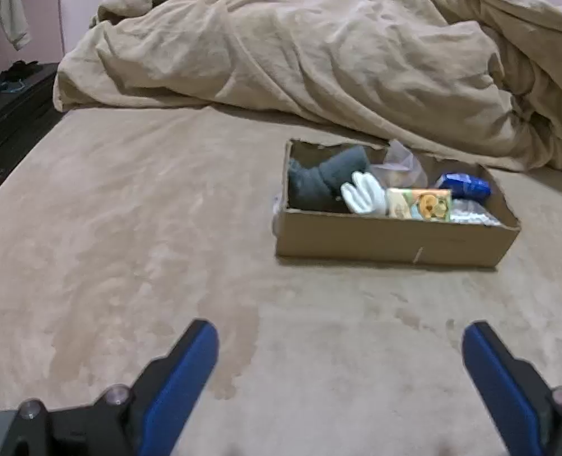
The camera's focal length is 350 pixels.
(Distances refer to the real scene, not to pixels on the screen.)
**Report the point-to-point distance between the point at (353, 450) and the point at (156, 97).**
60.8 cm

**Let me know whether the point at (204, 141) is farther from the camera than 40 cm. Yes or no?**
Yes

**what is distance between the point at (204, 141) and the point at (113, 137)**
15.8 cm

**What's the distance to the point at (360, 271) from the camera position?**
33.5 cm

